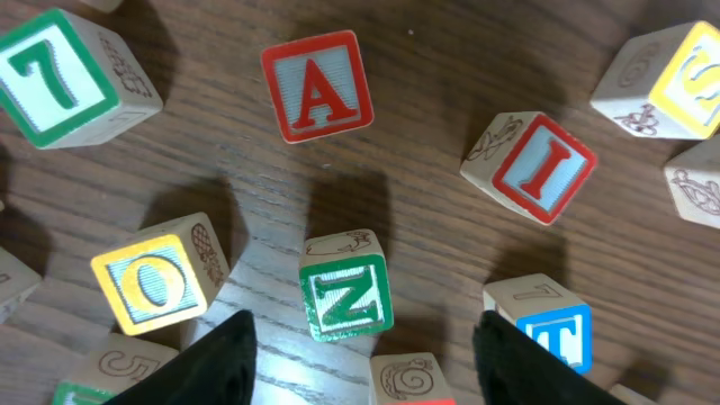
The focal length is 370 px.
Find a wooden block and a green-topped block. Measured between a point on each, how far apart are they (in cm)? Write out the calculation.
Wooden block: pixel (81, 96), depth ≈ 10.5 cm
Green-topped block: pixel (343, 269), depth ≈ 12.4 cm
Gap across the image ≈ 9.2 cm
Depth gap = 12.4 − 10.5 = 1.9 cm
Total distance = √(gap across the image² + depth gap²) = √(9.2² + 1.9²) = 9.4 cm
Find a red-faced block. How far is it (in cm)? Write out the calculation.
Pixel: (313, 71)
Edge pixels: (306, 38), (328, 134)
Apparent size = √((328 − 306)² + (134 − 38)²) = 98 px
Real size ≈ 2.9 cm
Depth = focal length × real size ÷ apparent size = 370 × 2.9 ÷ 98 = 10.9 cm
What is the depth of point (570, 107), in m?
0.152
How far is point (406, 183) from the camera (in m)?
0.152
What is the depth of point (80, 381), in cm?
12.5
